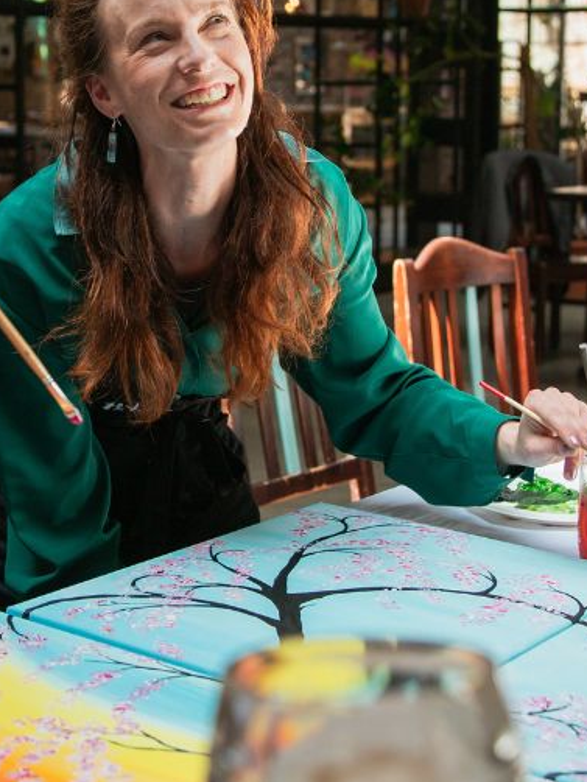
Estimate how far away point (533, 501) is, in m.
1.862
